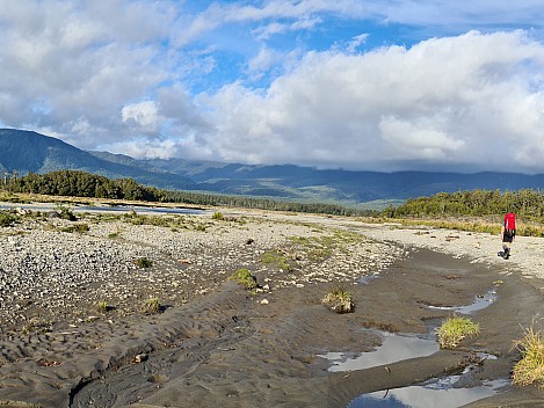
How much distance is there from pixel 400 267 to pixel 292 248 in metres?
7.95

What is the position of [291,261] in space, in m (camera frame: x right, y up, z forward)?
(1.25, -3.42, 30.45)

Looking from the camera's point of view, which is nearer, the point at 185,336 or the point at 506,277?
the point at 185,336

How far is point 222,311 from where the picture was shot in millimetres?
17519

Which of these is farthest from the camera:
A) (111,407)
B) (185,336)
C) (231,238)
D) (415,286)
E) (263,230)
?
(263,230)

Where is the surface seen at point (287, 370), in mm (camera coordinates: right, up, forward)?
(402, -4082, 12568)

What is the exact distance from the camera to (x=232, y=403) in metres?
10.3

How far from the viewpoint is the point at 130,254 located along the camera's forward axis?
27.2 m

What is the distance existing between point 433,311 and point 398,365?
771cm

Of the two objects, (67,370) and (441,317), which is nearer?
(67,370)

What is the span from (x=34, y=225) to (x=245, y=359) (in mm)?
27454

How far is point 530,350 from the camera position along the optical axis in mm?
12150

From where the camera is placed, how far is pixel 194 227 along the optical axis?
47616mm

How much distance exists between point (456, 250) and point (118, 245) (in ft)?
101

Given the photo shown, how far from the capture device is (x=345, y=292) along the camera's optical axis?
2041cm

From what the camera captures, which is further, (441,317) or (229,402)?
(441,317)

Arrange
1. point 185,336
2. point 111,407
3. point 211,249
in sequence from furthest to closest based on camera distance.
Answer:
1. point 211,249
2. point 185,336
3. point 111,407

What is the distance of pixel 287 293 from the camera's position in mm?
21406

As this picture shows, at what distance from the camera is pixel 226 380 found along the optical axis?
11.4 meters

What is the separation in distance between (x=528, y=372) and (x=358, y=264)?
2150cm

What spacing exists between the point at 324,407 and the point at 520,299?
49.2 ft

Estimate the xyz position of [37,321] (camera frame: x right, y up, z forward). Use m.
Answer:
(-6.33, -3.23, 14.89)

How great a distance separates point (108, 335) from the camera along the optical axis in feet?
45.8
